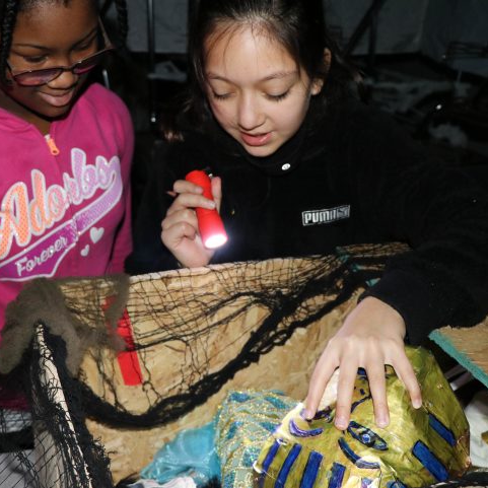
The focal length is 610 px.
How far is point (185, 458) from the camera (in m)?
1.108
